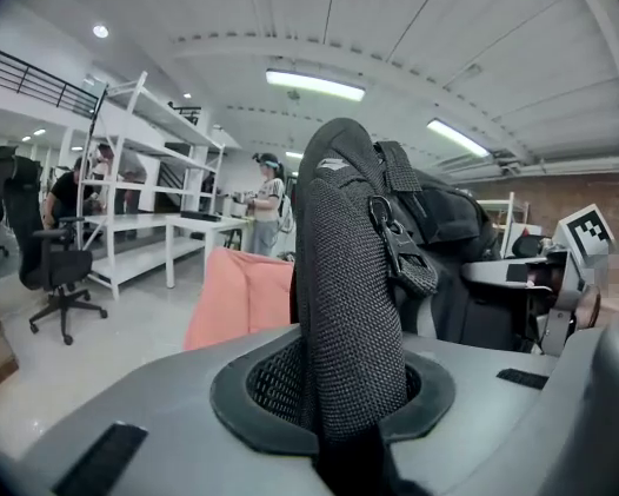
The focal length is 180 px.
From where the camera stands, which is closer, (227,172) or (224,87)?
(224,87)

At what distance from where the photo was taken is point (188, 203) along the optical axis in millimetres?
2918

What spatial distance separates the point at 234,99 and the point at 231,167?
2.849 meters

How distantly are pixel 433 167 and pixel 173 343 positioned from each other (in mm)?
5893

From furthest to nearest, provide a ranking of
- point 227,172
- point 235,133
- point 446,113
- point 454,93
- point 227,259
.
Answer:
point 227,172 → point 235,133 → point 446,113 → point 454,93 → point 227,259

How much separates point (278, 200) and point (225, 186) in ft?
14.965

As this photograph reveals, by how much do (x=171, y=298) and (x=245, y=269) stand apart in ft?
5.191

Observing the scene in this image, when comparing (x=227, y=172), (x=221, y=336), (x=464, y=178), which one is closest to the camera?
(x=221, y=336)

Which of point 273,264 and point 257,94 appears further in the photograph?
point 257,94

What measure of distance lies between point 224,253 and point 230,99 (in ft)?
12.432

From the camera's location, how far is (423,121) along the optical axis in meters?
2.266

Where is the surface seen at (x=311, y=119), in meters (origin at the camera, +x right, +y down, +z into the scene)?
(-0.001, -2.649, 3.168)

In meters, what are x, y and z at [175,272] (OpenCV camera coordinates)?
(-1.764, 0.342, 2.079)

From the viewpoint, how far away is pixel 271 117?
10.808ft

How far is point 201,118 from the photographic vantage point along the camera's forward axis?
2653 mm

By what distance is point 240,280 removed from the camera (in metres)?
0.523

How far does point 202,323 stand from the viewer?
0.395 m

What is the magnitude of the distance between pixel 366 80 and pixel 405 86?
0.550m

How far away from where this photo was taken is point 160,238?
9.016 feet

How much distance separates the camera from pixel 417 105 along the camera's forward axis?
191.4cm

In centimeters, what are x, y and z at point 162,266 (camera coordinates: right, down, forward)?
(-203.3, 28.2, 212.0)

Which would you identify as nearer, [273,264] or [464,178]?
[273,264]

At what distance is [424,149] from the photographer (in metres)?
3.168
